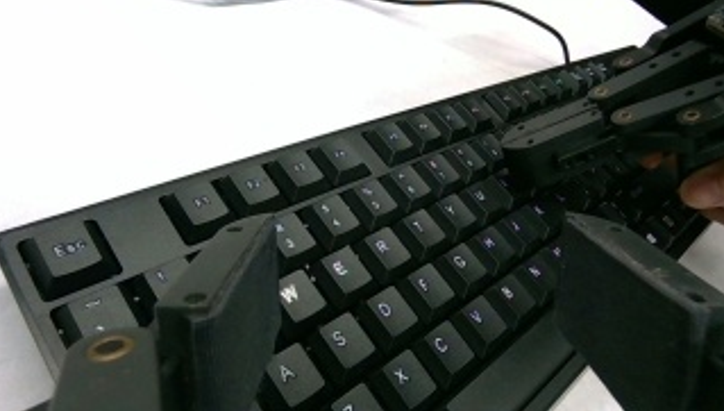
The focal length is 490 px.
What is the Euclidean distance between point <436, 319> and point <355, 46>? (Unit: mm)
176
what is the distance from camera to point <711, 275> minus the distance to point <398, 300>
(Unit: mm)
104
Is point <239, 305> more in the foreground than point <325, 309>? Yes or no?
yes
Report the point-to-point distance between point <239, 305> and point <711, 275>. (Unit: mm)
280
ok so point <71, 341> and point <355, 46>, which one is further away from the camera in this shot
point <355, 46>
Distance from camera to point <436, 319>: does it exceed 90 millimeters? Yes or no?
yes
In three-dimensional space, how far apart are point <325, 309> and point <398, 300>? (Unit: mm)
24
